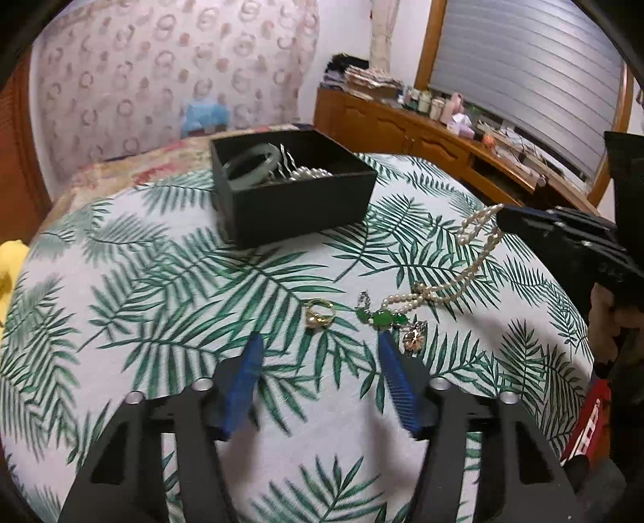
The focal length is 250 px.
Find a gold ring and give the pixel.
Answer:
(319, 316)

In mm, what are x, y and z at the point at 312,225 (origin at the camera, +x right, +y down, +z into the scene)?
(-7, -42, 212)

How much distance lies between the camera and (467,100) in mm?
1156

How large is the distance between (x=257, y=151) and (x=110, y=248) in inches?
7.37

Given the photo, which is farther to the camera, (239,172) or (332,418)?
(239,172)

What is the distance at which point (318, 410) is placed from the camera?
0.406 feet

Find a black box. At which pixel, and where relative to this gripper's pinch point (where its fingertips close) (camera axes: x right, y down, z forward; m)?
(298,213), offset (-0.018, -0.083, 0.062)

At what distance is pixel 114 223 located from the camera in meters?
0.195

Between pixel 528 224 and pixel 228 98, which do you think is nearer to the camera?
pixel 528 224

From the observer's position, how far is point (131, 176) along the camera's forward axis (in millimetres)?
805

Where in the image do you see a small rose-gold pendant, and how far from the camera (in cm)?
(414, 339), 15.7 cm

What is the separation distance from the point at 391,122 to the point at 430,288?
4.982 feet

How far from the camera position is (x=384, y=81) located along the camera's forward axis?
4.198 feet

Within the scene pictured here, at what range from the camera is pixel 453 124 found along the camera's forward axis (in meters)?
1.025

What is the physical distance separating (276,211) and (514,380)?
239mm

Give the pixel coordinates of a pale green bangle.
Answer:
(252, 165)

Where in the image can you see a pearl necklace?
(481, 259)

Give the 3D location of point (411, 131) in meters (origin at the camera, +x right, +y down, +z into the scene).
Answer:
(0.531, -0.838, 1.212)

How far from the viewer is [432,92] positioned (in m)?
1.380

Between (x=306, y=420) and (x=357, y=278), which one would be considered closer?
(x=306, y=420)

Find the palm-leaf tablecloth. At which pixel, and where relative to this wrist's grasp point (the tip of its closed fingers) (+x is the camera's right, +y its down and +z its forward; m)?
[169, 290], offset (-0.112, -0.023, 0.028)

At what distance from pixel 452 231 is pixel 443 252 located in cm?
5.1

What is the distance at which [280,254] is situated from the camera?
0.647ft
